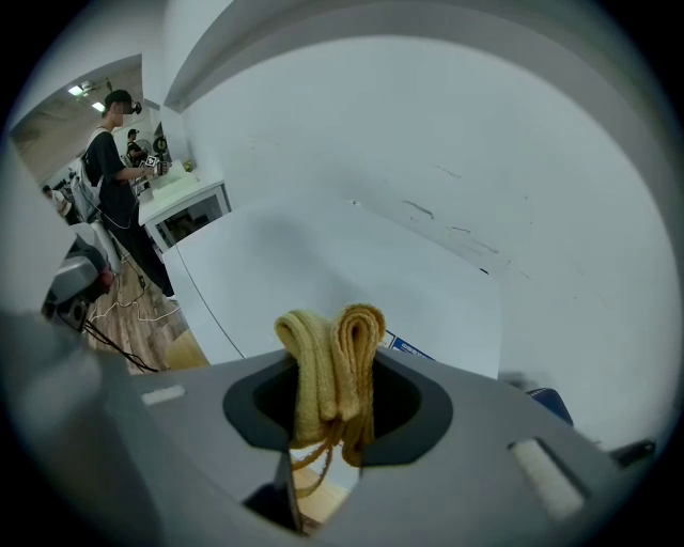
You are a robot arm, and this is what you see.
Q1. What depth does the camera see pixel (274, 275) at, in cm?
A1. Estimated at 17.0 centimetres.

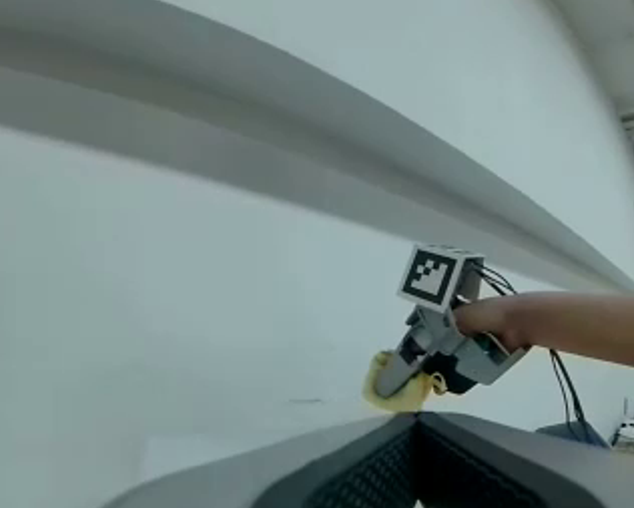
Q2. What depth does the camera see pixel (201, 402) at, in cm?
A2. Estimated at 44.7 centimetres.

